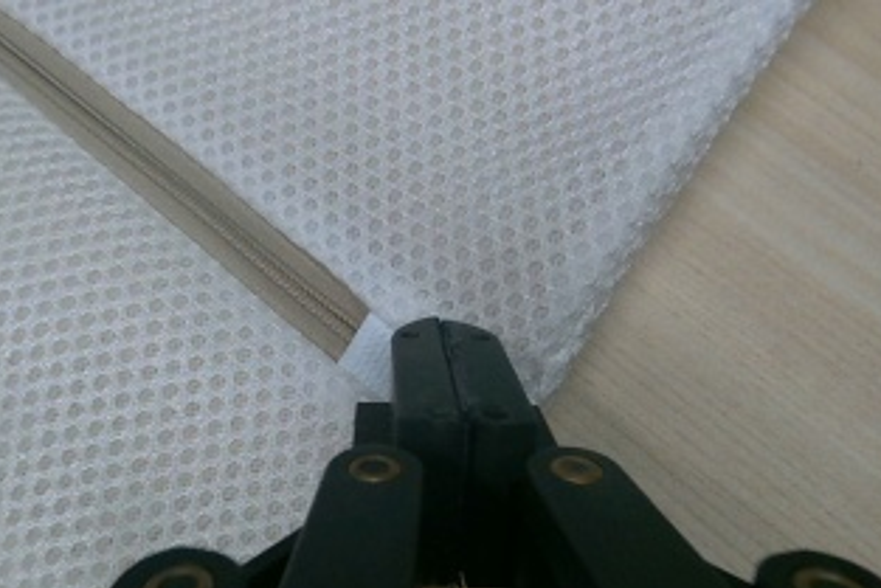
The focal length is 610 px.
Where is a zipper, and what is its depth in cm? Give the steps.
Pixel: (156, 175)
Edge pixels: (126, 180), (164, 135)
Span in the image = √((164 − 126)² + (180 − 135)²) = 59 px
Real span ≈ 1.2 cm
Distance from the camera = focal length × real span / span in the image = 610 × 1.2 / 59 = 12.4 cm
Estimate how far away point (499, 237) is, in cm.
9.8
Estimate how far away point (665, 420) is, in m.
0.105
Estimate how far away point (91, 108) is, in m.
0.133
